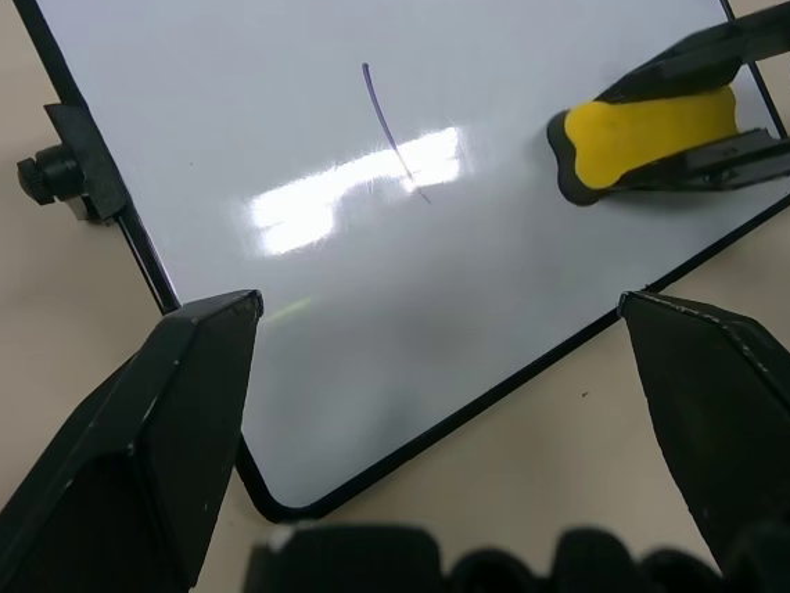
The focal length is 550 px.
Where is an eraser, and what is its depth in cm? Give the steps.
Pixel: (650, 136)
Edges: (558, 165), (735, 97)
Span in the image = sqrt((735 - 558)**2 + (165 - 97)**2) = 190 px
True span ~ 6.8 cm
Depth = focal length * true span / span in the image = 550 * 6.8 / 190 = 19.7 cm
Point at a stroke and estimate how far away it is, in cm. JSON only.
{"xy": [385, 128], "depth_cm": 17.8}
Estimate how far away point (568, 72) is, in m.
0.213
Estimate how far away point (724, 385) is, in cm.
7.4
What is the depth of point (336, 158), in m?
0.170
